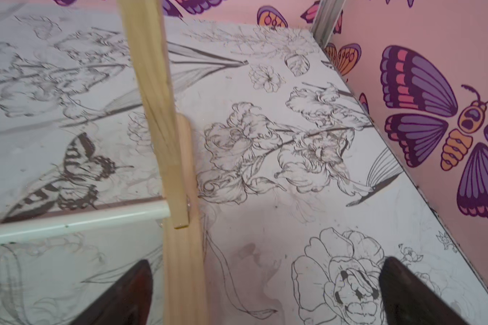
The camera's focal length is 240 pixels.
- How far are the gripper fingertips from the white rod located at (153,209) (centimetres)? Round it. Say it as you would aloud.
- thirteen centimetres
